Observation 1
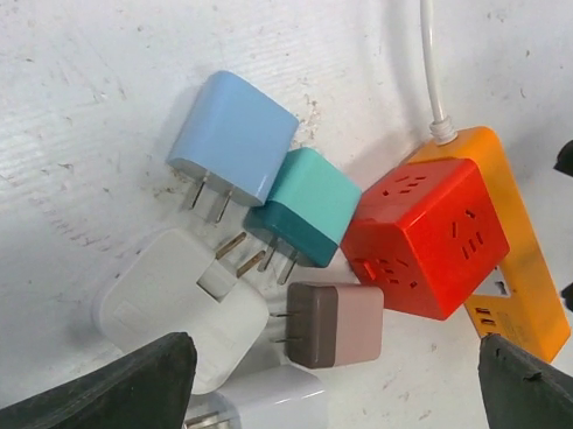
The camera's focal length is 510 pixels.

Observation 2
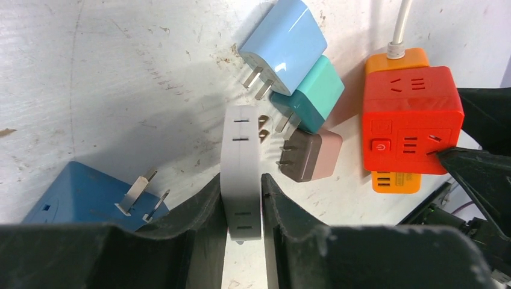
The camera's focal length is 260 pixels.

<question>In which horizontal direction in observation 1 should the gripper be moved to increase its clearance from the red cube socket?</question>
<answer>left</answer>
